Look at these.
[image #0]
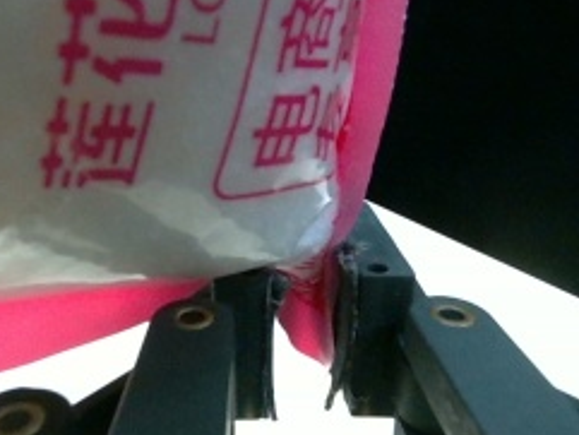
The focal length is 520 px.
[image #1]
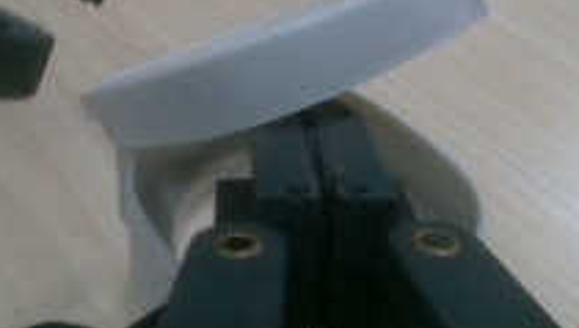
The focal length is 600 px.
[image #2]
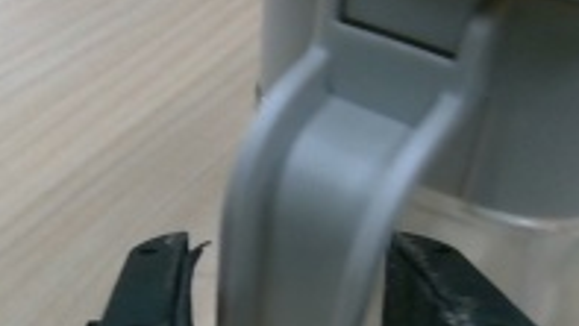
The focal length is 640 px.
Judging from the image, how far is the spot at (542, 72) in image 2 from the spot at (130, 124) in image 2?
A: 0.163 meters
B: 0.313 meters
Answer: A
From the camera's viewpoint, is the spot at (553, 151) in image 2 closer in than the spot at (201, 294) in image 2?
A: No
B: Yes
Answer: B
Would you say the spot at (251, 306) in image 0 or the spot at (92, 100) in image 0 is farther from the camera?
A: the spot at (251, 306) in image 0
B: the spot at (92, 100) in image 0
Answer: A
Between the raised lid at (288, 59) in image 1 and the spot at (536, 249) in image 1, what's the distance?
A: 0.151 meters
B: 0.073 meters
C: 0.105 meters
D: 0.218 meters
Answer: D
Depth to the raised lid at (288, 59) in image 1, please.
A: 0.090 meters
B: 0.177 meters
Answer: A
